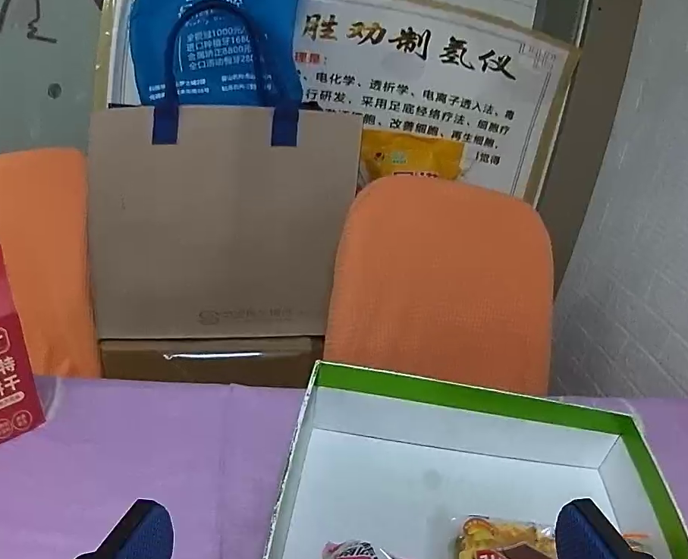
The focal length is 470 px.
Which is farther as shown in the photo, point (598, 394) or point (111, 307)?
point (598, 394)

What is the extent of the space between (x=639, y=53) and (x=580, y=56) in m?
0.150

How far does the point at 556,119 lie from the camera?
3.091 ft

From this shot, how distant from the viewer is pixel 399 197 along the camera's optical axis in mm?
667

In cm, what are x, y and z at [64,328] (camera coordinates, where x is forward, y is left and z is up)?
(72.2, 49.6, -6.5)

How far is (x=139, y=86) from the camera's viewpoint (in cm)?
69.7

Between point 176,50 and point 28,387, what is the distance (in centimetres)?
61.0

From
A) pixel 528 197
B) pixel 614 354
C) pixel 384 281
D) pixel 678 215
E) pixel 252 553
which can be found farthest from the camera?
pixel 528 197

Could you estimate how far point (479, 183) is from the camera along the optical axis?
1.010 m

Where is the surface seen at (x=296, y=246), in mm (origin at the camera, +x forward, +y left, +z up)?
(747, 75, 53)

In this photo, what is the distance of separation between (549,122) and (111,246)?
91.4cm

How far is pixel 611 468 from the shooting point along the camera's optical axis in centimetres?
34.7

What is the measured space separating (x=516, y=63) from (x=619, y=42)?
27.3cm

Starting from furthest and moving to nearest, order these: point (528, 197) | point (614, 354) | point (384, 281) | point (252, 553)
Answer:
point (528, 197)
point (614, 354)
point (384, 281)
point (252, 553)

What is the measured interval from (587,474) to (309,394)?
270mm

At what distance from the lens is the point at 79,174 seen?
680mm

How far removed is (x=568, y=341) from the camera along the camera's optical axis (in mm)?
1057

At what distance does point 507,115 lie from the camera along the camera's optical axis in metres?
0.933

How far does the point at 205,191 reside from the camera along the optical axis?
0.683 meters

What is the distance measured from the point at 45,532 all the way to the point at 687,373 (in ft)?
3.058

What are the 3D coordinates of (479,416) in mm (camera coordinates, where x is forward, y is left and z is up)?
(358, -111, -110)

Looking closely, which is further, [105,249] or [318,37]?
[318,37]

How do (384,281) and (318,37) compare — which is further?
(318,37)
